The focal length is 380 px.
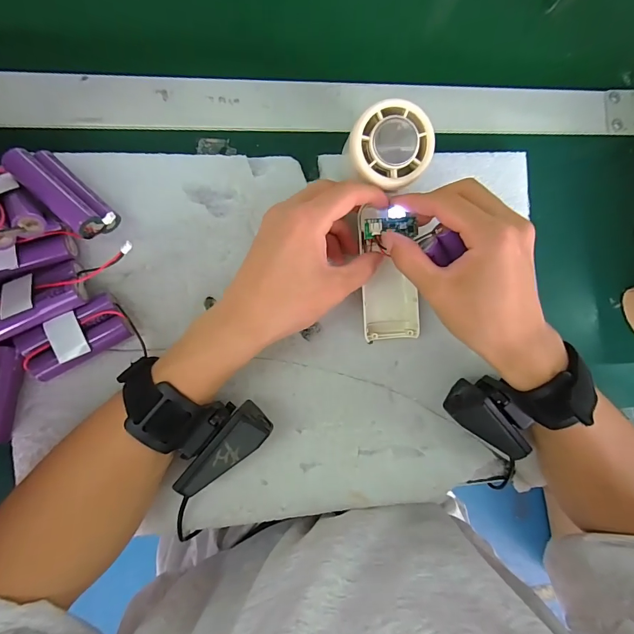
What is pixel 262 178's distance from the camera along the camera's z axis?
297mm

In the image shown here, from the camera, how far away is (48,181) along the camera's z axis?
0.244m

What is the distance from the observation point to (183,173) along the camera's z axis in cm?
28.9

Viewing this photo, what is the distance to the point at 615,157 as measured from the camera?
13.74 inches

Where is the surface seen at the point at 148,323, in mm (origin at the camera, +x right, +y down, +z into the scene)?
(-125, 5, 281)

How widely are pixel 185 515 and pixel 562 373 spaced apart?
0.921 feet

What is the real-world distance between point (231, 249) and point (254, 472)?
0.169m

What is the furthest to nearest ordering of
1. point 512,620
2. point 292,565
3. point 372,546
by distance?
point 372,546, point 292,565, point 512,620

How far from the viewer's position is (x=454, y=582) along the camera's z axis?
238 mm

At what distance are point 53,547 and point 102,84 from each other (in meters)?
0.313

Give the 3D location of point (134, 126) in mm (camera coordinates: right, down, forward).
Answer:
(-143, -150, 298)

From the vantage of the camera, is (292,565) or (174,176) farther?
(174,176)

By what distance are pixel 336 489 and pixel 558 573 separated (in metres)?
0.192

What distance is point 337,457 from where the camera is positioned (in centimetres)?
29.4

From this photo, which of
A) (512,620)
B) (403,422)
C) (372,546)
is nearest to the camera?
(512,620)

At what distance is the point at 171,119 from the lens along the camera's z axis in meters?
0.302

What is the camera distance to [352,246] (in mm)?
292

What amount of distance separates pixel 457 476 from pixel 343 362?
13.3cm

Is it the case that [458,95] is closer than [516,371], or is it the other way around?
[516,371]

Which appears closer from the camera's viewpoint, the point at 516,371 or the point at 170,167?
the point at 516,371

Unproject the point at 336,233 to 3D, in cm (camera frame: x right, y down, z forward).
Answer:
(1.5, -6.4, 29.1)

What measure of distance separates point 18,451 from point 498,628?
1.064 ft

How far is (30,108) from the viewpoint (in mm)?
284
